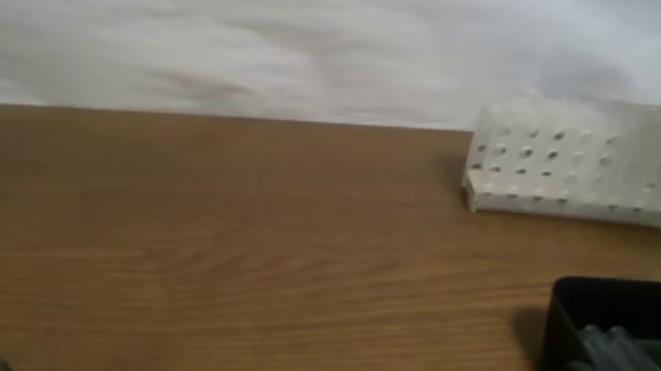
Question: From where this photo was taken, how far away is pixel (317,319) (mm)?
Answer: 356 mm

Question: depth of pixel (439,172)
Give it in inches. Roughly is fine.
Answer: 22 in

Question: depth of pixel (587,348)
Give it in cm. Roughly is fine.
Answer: 31 cm

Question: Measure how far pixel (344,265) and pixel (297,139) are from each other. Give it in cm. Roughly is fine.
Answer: 21 cm

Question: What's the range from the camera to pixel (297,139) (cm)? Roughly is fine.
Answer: 59 cm

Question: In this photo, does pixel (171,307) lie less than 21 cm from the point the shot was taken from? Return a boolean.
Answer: False

